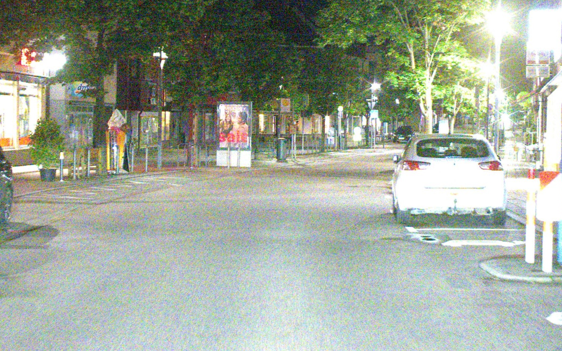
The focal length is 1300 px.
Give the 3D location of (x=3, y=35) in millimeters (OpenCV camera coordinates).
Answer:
(-8177, -4096, 38444)

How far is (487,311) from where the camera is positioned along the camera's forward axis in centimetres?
1094

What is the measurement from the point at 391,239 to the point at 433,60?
21.1 m

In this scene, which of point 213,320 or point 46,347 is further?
point 213,320

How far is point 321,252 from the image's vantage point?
53.0 ft

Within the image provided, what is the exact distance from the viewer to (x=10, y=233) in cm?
1963

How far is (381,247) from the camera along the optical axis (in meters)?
16.8

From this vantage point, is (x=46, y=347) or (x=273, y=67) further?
(x=273, y=67)

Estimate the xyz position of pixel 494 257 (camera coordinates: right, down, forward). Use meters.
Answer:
(2.53, 0.97, 15.47)

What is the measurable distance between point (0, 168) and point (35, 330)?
9197 mm

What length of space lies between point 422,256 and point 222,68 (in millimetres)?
35954

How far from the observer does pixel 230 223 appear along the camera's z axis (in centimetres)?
2122

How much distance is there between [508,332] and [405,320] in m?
0.95

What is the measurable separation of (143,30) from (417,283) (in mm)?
30795

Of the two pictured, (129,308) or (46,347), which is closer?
(46,347)

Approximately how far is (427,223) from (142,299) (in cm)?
990

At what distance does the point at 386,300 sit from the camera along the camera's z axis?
1162 centimetres

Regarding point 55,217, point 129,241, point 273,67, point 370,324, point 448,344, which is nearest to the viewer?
point 448,344

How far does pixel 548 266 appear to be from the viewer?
13840 millimetres

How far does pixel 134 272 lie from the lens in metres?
14.3

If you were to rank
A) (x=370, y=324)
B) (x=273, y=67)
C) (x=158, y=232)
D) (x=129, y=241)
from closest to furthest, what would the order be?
1. (x=370, y=324)
2. (x=129, y=241)
3. (x=158, y=232)
4. (x=273, y=67)

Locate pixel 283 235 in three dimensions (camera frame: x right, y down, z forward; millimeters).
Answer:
(41, 862, 18722)

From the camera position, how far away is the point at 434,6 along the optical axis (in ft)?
118
